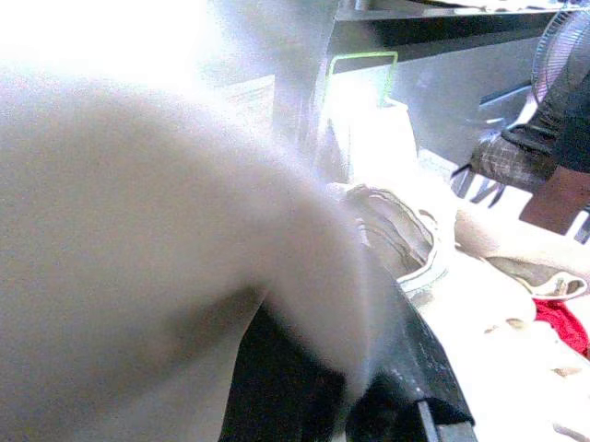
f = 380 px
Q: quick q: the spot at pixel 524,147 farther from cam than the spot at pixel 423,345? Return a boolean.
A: True
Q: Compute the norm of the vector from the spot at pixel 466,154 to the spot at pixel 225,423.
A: It comes to 1.078 m.
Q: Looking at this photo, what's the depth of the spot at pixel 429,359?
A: 0.062 m.
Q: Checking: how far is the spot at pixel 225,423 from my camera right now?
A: Looks like 0.064 m.
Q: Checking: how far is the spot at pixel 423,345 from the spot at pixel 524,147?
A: Around 1.122 m, point to point.
